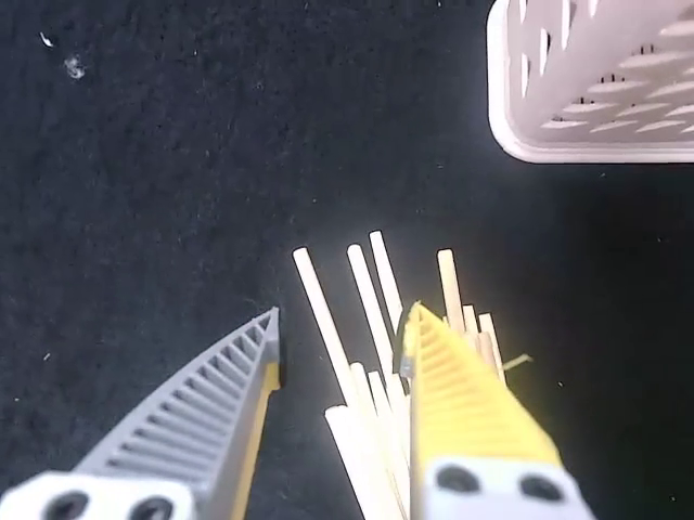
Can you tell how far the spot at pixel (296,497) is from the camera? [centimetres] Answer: 18.3 centimetres
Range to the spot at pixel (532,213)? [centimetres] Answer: 19.3 centimetres
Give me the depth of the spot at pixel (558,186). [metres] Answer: 0.194 metres
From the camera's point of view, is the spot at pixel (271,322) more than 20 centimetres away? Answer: nope
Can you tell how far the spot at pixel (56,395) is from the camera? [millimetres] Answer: 187 millimetres
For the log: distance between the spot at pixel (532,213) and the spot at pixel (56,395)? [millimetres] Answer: 195 millimetres
